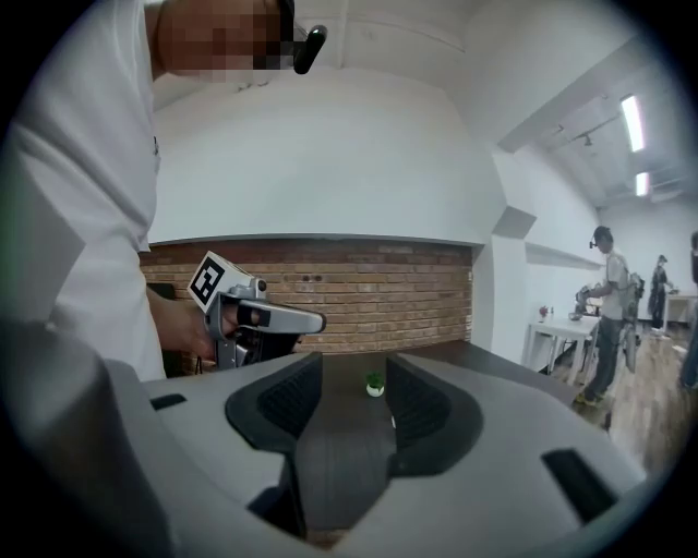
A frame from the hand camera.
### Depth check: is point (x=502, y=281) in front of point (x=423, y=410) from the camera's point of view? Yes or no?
No

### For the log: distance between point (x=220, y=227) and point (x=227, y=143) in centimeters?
61.5

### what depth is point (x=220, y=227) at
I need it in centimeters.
74.6

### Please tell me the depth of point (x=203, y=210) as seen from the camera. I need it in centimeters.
73.5

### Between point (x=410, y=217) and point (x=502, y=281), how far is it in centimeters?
73.0

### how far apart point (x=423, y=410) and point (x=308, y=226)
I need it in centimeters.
82.7

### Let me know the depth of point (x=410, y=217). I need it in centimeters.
84.0

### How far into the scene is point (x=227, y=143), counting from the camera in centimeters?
75.2

